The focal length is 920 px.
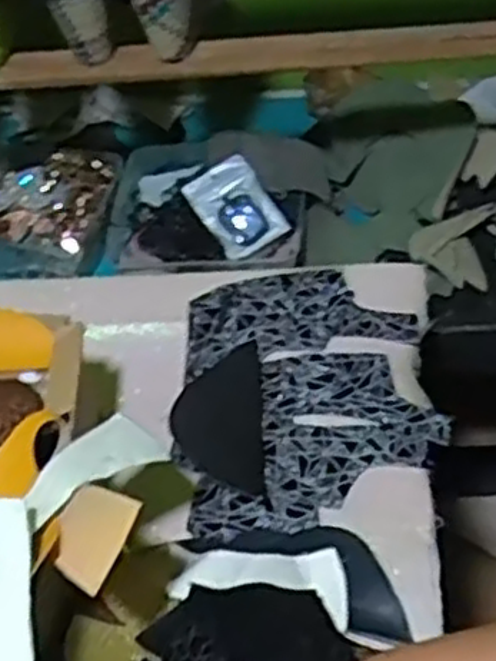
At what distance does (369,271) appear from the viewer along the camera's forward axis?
0.756 metres

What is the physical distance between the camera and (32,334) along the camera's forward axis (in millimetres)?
628

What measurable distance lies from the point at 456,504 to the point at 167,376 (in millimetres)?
922

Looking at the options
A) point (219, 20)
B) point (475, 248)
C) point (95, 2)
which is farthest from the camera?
point (475, 248)

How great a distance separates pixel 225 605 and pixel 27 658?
12.6 centimetres

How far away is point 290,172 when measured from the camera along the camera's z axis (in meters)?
1.005

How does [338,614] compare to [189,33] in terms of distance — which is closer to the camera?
[338,614]

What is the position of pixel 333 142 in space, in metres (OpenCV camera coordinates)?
(0.095, -0.209, 1.003)

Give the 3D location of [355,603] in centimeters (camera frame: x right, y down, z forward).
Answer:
(6.9, 17.4, 59.7)

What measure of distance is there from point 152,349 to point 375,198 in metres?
0.405

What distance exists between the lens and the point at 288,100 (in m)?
1.147

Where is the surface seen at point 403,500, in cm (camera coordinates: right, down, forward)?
(10.8, 11.7, 63.8)

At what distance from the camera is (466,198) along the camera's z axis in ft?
3.201

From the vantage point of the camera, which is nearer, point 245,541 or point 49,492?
point 49,492

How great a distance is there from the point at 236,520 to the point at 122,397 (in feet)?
0.462

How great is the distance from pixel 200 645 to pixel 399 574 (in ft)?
0.490

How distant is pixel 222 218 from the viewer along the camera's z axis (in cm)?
91.8

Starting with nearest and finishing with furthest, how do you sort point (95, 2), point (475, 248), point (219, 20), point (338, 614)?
1. point (338, 614)
2. point (95, 2)
3. point (219, 20)
4. point (475, 248)

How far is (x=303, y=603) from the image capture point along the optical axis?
573 mm

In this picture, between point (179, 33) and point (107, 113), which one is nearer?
point (179, 33)

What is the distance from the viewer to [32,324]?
629 mm

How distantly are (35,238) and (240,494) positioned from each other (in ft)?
1.336

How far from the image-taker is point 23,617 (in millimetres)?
478
